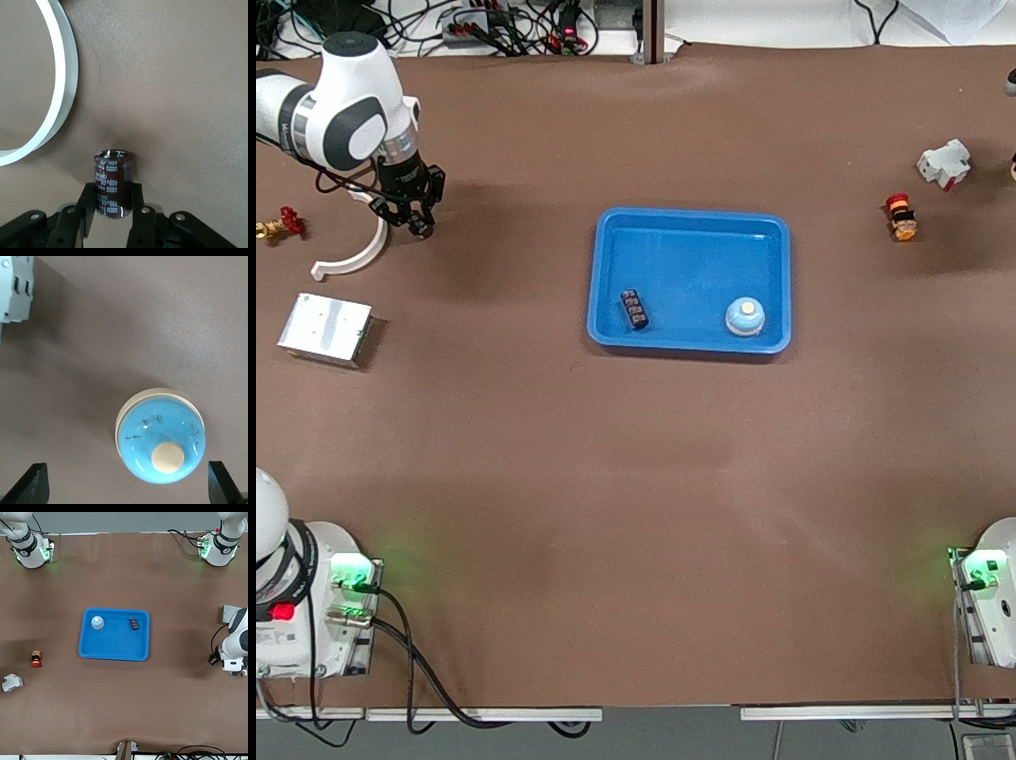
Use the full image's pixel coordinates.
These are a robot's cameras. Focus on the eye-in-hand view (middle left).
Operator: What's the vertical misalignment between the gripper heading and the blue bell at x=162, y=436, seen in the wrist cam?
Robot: It's 17 mm up.
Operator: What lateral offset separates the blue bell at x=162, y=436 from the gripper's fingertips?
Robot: About 21 mm to the right, I think.
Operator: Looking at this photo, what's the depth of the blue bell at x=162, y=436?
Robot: Maybe 166 mm.
